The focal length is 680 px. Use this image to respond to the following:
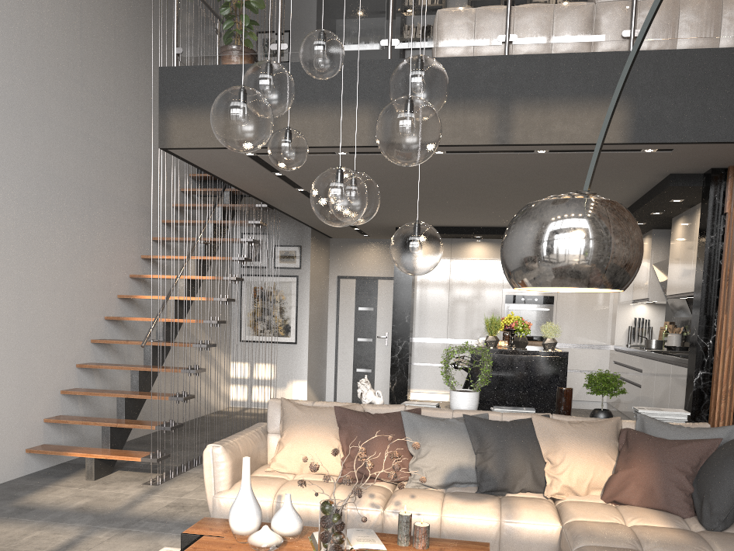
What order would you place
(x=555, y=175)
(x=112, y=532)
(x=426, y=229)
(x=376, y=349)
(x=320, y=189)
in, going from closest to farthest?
(x=320, y=189)
(x=426, y=229)
(x=112, y=532)
(x=555, y=175)
(x=376, y=349)

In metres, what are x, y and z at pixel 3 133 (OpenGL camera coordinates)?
(-2.79, 1.07, -5.44)

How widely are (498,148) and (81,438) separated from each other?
454cm

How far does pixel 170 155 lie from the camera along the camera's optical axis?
27.0 ft

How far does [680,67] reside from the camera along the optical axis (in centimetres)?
480

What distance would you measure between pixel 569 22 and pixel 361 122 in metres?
1.57

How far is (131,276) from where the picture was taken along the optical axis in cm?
721

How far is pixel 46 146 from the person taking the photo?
5953mm

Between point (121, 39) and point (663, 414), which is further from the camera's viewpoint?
point (121, 39)

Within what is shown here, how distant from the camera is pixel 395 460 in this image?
2.70m

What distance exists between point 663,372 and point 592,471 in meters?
2.86

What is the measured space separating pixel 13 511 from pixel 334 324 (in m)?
6.88

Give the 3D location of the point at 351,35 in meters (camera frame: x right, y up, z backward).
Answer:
(-0.11, 1.72, -5.29)

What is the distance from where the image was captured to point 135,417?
19.8ft

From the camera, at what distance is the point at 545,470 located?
400 cm

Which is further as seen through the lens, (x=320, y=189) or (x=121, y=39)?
(x=121, y=39)

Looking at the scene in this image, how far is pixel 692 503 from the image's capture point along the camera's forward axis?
3591mm

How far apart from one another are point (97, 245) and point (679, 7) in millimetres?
5217

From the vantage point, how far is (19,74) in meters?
5.66

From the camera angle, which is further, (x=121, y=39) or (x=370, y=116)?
(x=121, y=39)

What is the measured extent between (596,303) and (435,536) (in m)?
6.43

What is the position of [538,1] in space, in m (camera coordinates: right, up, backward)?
(1.18, 1.87, -5.07)

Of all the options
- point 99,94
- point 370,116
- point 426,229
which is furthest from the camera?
point 99,94
